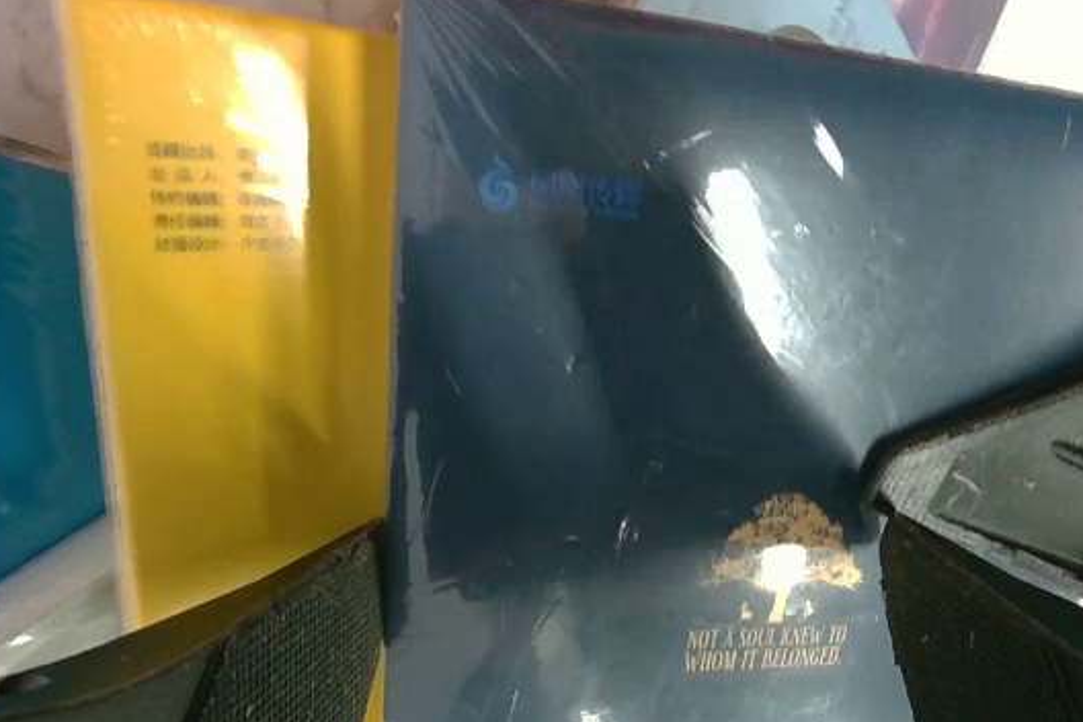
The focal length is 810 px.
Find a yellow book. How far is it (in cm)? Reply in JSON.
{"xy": [234, 140], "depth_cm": 11.4}
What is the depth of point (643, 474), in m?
0.138
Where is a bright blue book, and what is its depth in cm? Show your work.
Pixel: (35, 413)
Opposite edges: (38, 163), (38, 554)
Size in pixels = 554 - 163 = 391 px
Real size ≈ 6.8 cm
Distance from the camera = focal length × real size / size in pixels = 810 × 6.8 / 391 = 14.1 cm
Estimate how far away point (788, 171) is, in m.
0.127
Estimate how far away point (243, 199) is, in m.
0.117
